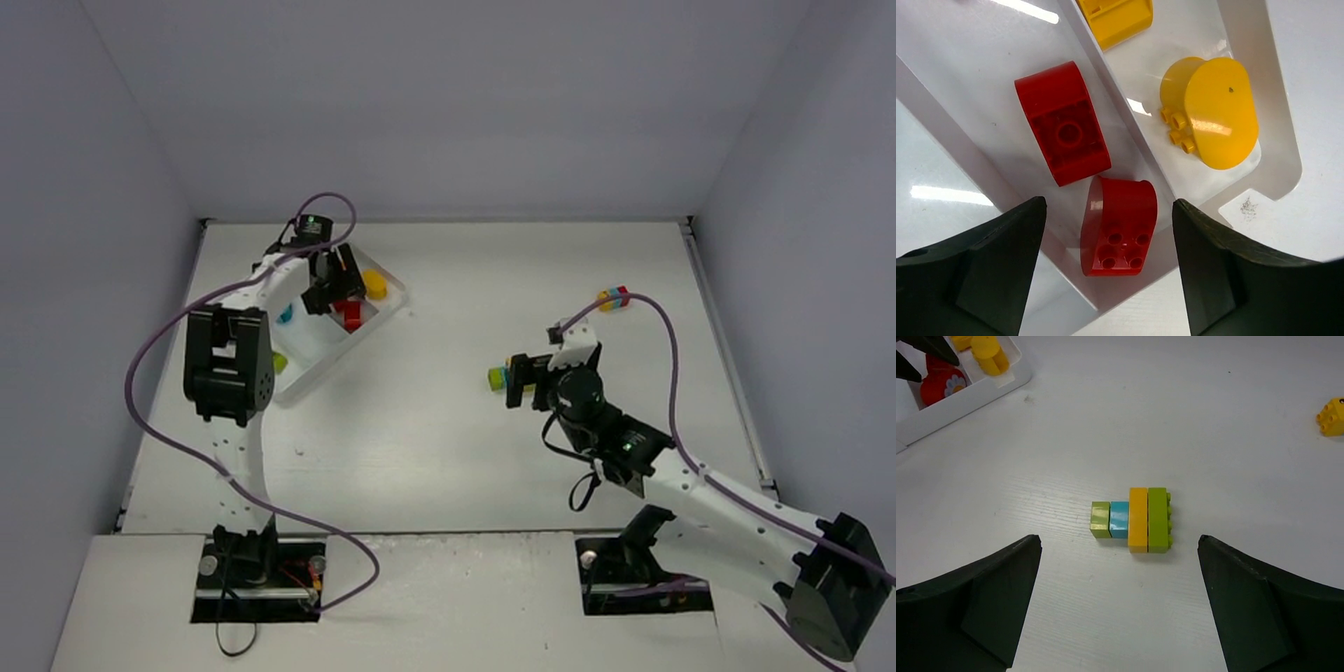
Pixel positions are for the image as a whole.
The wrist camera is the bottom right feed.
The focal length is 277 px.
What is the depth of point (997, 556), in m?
0.11
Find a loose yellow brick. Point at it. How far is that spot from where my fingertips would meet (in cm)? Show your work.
Where the fingertips would meet: pixel (1117, 541), depth ≈ 14.9 cm
Loose yellow brick: pixel (1331, 415), depth ≈ 30.7 cm
Ahead = object depth − fingertip depth = 30.7 − 14.9 = 15.8 cm
Right of the fingertips ≈ 24.2 cm
Down from the fingertips ≈ -11.9 cm
Straight-line distance = √(ahead² + right² + down²) = √(15.8² + 24.2² + (-11.9)²) = 31.3 cm
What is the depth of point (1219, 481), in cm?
31.8
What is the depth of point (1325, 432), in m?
0.32
